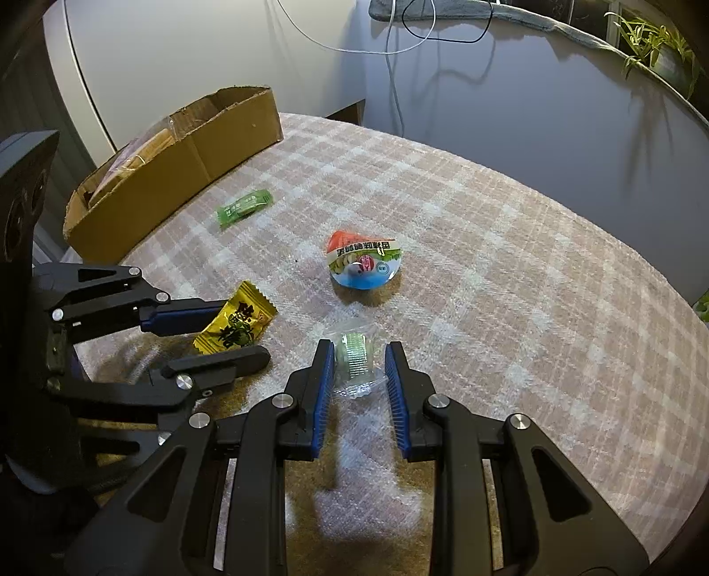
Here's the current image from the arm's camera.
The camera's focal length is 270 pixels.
- Which of these is closer to the viewer: the cardboard box at x=177, y=173 or the round jelly cup at x=364, y=262?
= round jelly cup
- Let me know the depth of the green wrapped sweet at x=243, y=207. [metres] A rough figure will do. Number only.
= 0.20
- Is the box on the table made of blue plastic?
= No, it looks like brown cardboard.
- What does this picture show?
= Black gripper jaws reach over a checked surface with several small wrapped items and an open box, near a pale wall with a plant above.
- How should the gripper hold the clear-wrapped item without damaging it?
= Close gently and avoid crushing it.
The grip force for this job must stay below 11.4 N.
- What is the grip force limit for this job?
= The grip force must stay below 11.4 N.
- Compute the depth of the yellow snack packet at x=236, y=323 in camera coordinates. [metres] A rough figure will do. Number only.
= 0.13
